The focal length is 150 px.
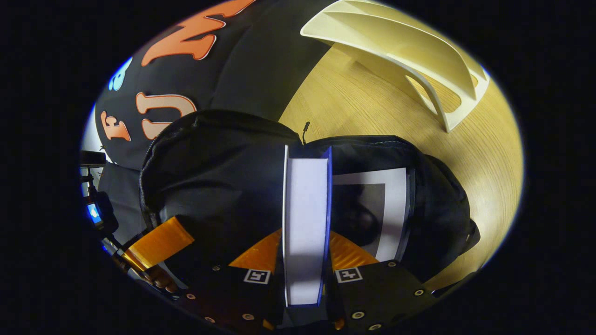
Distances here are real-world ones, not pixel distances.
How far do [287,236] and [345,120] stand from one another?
283 millimetres

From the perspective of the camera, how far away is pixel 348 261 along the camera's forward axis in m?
0.081

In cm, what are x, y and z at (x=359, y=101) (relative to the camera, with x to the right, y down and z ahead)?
(12.2, -16.4, 25.8)

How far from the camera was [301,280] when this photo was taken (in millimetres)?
95

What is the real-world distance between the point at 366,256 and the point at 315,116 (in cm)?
40.1

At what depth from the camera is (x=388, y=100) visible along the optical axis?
0.199m

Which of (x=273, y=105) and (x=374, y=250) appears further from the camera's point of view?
(x=273, y=105)

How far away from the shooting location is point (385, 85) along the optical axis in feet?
0.651

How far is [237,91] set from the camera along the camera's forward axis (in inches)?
17.34

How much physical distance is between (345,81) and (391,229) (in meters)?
0.366

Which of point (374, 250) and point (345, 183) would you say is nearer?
point (374, 250)

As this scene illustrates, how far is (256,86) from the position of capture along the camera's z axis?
0.451 metres

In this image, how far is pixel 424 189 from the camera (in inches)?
4.97

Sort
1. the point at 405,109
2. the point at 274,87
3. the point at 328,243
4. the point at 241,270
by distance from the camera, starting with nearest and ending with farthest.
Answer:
the point at 241,270 < the point at 328,243 < the point at 405,109 < the point at 274,87

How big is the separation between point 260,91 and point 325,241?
0.580 metres

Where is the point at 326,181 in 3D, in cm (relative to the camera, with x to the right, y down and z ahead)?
(2.0, 0.8, 11.2)

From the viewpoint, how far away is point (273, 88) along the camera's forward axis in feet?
1.592

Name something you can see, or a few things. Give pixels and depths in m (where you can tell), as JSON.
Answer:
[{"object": "bookshelf", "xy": [409, 51]}, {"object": "book", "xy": [305, 218], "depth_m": 0.106}, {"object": "desk", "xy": [354, 107], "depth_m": 0.272}]
